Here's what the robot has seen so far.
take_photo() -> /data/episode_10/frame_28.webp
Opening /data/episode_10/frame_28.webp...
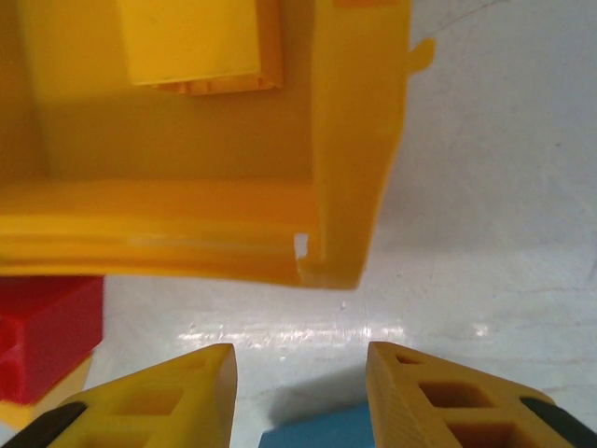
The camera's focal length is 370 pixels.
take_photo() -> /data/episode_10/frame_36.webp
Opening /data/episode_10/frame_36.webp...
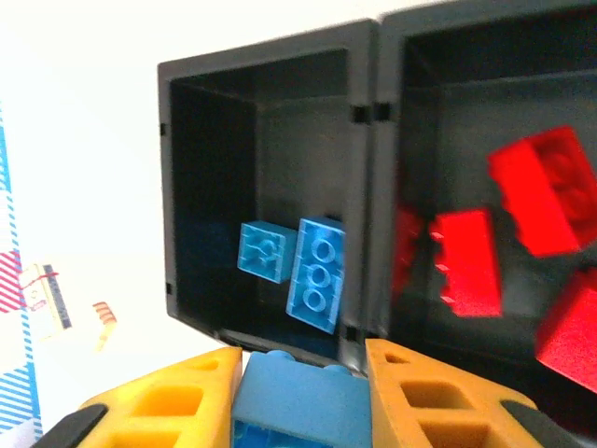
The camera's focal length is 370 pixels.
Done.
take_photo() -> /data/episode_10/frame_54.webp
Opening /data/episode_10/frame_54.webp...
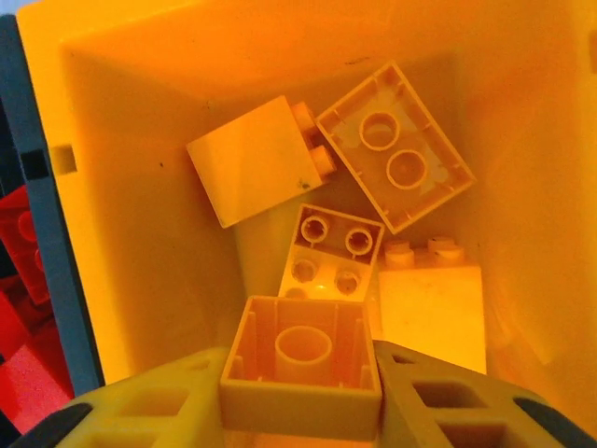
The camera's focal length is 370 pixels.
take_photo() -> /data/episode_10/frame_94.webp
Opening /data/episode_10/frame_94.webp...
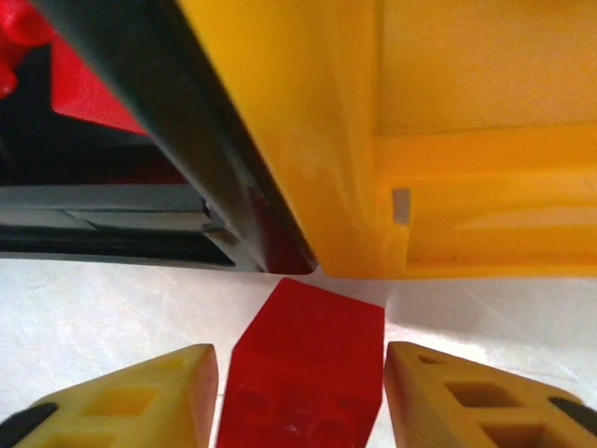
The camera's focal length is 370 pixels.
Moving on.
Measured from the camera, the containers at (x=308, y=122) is 3.4 cm away.
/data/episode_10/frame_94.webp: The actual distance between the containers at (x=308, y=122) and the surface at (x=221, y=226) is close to 3.0 cm.
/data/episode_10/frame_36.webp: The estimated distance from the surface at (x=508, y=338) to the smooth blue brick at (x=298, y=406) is 16.4 cm.
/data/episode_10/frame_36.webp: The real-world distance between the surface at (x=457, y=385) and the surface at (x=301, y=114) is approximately 20.1 cm.
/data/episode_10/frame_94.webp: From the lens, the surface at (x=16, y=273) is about 13.8 cm away.
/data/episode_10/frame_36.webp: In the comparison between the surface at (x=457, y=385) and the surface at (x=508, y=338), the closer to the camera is the surface at (x=457, y=385).
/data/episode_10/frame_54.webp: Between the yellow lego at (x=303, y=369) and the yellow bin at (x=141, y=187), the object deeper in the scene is the yellow bin.
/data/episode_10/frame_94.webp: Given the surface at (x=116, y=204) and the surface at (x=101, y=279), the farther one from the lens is the surface at (x=101, y=279).
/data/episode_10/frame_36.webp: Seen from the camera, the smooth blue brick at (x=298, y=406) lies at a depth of 7.4 cm.
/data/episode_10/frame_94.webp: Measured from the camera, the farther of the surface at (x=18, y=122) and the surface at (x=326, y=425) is the surface at (x=18, y=122).
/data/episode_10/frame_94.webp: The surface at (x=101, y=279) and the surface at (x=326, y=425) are 9.6 cm apart.
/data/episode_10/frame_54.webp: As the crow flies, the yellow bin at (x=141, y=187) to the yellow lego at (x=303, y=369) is 6.6 cm.
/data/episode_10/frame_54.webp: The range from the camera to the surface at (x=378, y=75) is 11.9 cm.
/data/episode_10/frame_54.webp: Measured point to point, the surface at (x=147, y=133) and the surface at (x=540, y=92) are 10.1 cm apart.
